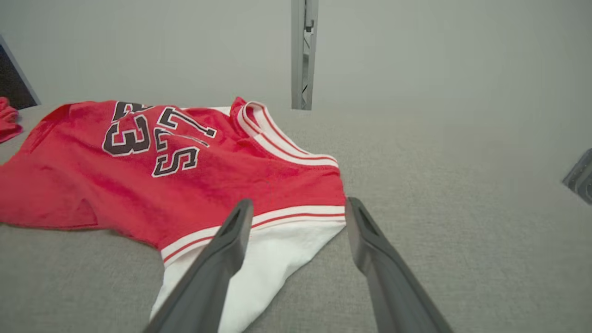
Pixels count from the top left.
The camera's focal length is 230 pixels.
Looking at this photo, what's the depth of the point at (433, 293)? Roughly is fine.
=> 162 mm
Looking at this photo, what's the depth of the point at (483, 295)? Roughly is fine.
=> 160 mm
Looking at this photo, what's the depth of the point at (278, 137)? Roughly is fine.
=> 291 mm
